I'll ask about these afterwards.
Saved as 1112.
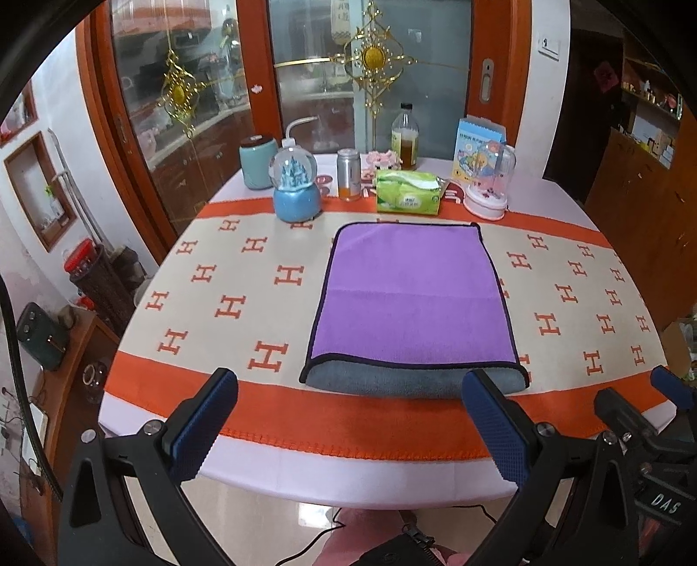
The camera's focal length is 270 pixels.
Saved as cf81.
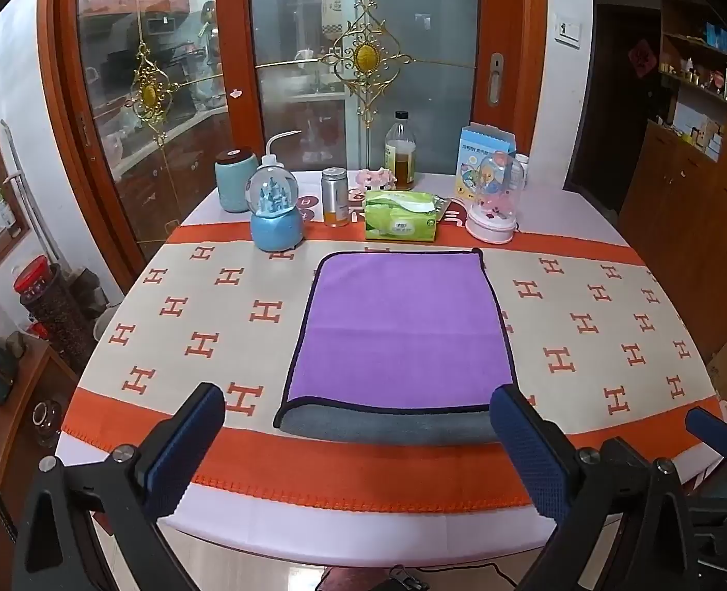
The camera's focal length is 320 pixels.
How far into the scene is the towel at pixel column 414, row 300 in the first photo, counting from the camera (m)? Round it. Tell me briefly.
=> Close to 0.39 m.
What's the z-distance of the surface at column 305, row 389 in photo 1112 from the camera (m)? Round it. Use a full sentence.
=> The surface at column 305, row 389 in photo 1112 sits about 0.32 m away.
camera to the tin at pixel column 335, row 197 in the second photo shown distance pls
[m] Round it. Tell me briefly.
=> About 0.60 m from the camera.
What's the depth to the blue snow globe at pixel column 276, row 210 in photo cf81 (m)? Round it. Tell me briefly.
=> It's about 0.54 m away.
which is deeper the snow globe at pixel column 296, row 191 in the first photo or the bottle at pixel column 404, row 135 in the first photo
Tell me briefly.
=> It would be the bottle.
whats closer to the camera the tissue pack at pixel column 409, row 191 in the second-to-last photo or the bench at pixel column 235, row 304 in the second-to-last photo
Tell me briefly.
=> The bench is the nearer one.
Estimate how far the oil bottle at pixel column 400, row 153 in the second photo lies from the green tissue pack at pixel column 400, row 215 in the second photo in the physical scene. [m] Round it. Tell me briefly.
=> approx 0.23 m
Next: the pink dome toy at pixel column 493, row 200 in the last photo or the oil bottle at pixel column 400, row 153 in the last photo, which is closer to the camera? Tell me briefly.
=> It's the pink dome toy.
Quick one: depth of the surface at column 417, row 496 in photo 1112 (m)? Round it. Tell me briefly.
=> I'd estimate 0.23 m.
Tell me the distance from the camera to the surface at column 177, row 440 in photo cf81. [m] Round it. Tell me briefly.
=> I'd estimate 0.07 m.
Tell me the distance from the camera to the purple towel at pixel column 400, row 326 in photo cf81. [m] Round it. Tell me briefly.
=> The depth is 0.44 m.
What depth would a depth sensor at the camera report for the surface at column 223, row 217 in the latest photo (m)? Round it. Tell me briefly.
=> Estimated at 0.68 m.
